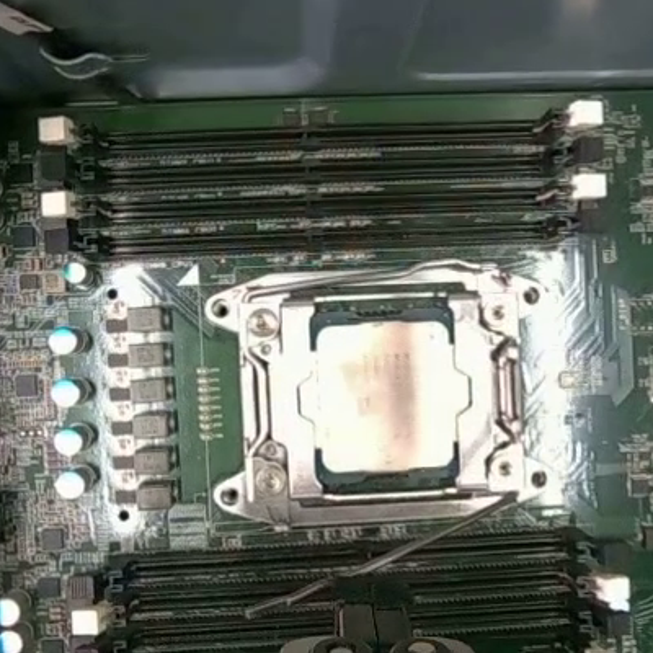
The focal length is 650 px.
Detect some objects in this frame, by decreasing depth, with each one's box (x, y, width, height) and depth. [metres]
black memory slot: [101, 222, 459, 38]; 0.196 m
black memory slot: [93, 157, 452, 39]; 0.193 m
metal CPU socket bracket: [206, 260, 343, 267]; 0.191 m
cylindrical capacitor: [54, 465, 44, 36]; 0.186 m
cylindrical capacitor: [54, 423, 44, 34]; 0.186 m
cylindrical capacitor: [62, 261, 36, 28]; 0.186 m
cylindrical capacitor: [51, 377, 44, 31]; 0.186 m
cylindrical capacitor: [47, 326, 44, 30]; 0.186 m

